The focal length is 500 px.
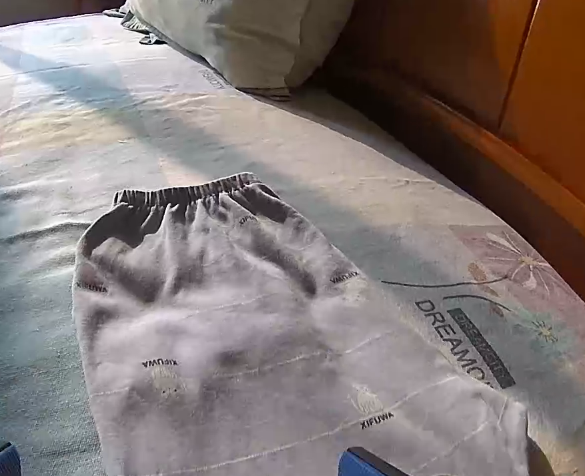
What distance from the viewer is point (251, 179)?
391 millimetres

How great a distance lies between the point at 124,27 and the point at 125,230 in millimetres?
1019

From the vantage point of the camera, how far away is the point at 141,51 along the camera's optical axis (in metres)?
0.905

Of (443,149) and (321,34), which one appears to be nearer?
(443,149)

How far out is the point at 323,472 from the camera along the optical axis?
220 millimetres

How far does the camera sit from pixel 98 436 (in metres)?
0.213

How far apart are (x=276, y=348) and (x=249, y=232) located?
10.4cm

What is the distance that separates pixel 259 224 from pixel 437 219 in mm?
204

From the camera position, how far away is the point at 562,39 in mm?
434

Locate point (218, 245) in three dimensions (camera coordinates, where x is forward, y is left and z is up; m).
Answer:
(0.337, 0.050, -0.005)

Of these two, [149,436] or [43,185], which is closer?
[149,436]

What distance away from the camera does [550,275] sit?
43.7 centimetres

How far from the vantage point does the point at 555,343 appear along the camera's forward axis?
0.355 m

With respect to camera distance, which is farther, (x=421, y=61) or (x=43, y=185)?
(x=421, y=61)

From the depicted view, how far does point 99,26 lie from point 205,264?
1.143m

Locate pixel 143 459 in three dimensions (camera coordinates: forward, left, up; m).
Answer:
(0.208, 0.067, -0.103)

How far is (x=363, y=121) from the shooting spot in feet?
2.255

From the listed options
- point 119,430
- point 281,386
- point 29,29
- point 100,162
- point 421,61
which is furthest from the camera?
point 29,29

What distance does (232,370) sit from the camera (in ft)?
0.844

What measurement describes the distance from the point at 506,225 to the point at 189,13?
0.581 meters

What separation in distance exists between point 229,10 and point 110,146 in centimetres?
31.3

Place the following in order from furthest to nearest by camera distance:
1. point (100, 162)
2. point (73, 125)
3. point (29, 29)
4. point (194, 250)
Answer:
point (29, 29) > point (73, 125) > point (100, 162) > point (194, 250)

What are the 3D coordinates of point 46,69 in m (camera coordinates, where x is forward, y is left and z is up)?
(0.784, 0.417, 0.323)
